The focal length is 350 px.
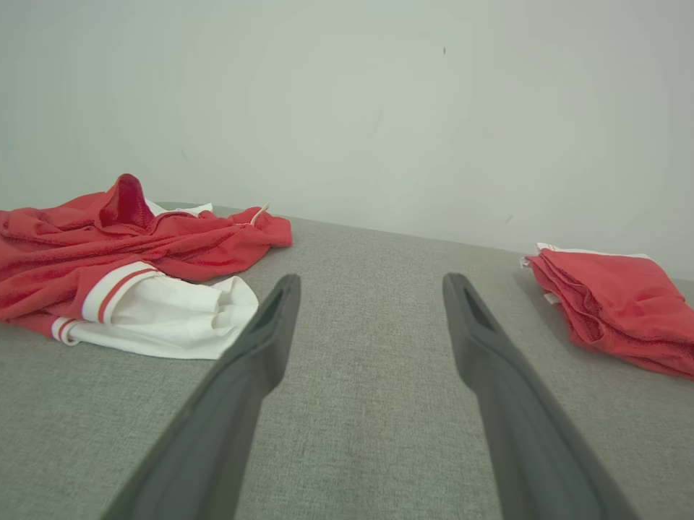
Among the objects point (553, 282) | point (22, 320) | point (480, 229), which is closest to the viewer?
point (22, 320)

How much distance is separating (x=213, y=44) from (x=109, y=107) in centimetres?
21.3

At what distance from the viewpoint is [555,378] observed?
0.26 meters

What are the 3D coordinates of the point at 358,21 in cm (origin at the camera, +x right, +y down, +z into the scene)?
(1.8, -35.1, 52.1)

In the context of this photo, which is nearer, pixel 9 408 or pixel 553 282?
pixel 9 408

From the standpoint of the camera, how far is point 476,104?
21.82 inches

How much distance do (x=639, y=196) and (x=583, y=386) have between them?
20.63 inches

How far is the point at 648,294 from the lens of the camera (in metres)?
0.31

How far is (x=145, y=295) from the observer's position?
9.45 inches

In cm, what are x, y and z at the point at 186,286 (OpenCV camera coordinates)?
(-11.3, 1.9, 25.0)

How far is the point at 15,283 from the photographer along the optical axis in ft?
0.79

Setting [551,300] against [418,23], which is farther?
[418,23]

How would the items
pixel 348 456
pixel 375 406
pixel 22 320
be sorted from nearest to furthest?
pixel 348 456, pixel 375 406, pixel 22 320

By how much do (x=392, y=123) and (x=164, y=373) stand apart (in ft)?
1.63

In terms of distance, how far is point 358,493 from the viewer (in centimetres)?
18.2

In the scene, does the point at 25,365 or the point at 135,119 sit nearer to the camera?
the point at 25,365

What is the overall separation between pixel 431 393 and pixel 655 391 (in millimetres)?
190

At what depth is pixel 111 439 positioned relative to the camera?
0.636ft

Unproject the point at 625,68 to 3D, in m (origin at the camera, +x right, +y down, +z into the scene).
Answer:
(0.429, -0.297, 0.511)

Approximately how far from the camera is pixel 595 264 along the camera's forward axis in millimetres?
355

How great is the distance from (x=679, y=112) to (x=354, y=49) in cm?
53.4

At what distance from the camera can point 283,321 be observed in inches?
3.57

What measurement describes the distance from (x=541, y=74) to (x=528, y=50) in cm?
4.1
